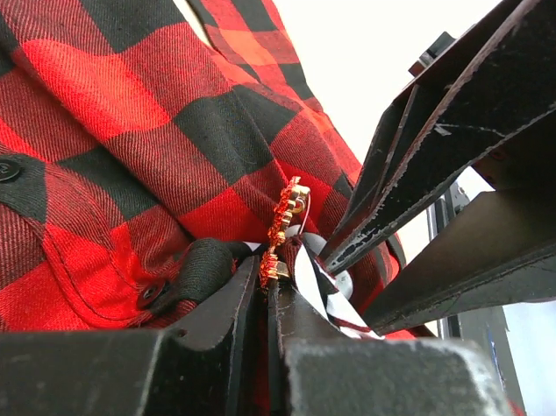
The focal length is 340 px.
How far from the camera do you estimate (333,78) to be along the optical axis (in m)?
0.398

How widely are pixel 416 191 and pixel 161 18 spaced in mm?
130

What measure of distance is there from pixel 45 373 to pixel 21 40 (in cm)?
14.0

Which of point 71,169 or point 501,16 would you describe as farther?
point 71,169

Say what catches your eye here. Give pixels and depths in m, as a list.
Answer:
- brooch (283,227): 0.124 m

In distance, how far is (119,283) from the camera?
121mm

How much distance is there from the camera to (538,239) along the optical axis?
0.090 meters

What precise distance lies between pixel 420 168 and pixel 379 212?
18 mm

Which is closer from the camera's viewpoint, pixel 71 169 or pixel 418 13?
pixel 71 169

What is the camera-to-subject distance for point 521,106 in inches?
2.82

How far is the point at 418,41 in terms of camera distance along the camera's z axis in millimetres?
588

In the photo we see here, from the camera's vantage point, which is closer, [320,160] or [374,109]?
[320,160]

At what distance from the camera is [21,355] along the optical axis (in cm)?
3.2

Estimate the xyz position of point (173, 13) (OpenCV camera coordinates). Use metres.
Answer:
(-0.046, -0.086, 0.151)

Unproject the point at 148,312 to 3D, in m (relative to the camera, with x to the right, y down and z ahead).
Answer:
(-0.039, 0.032, 0.104)

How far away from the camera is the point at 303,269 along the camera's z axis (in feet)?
0.366

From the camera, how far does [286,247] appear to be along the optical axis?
0.397ft

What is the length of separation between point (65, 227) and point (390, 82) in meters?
0.560
